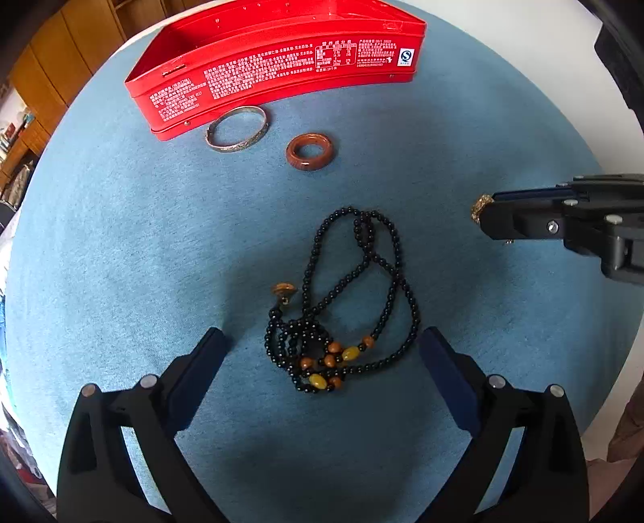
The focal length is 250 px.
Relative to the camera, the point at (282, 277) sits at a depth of 12.0 centimeters.
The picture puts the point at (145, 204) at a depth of 13.6 centimeters.
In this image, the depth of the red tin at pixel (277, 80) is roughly 14.8 centimeters.
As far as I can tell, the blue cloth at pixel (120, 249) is 12.5 centimeters from the camera.
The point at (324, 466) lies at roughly 8.9 centimeters from the camera.
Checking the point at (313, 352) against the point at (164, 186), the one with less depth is the point at (313, 352).
